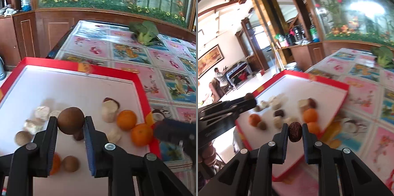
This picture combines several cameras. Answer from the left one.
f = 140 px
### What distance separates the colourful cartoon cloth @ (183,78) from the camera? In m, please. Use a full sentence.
The camera sees the colourful cartoon cloth @ (183,78) at a depth of 0.378 m.

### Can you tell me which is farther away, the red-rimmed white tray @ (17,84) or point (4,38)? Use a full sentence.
Out of the red-rimmed white tray @ (17,84) and point (4,38), the one further from the camera is point (4,38).

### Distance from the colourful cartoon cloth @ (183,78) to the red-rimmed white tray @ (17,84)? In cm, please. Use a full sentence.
In the real scene, the red-rimmed white tray @ (17,84) and the colourful cartoon cloth @ (183,78) are separated by 45.9 cm, point to point.

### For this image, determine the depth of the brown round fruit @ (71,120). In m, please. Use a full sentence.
The estimated depth of the brown round fruit @ (71,120) from the camera is 0.110 m.

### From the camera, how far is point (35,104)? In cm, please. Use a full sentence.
Point (35,104) has a depth from the camera of 21.8 cm.

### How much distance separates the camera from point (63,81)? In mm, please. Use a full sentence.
The camera sees point (63,81) at a depth of 274 mm.

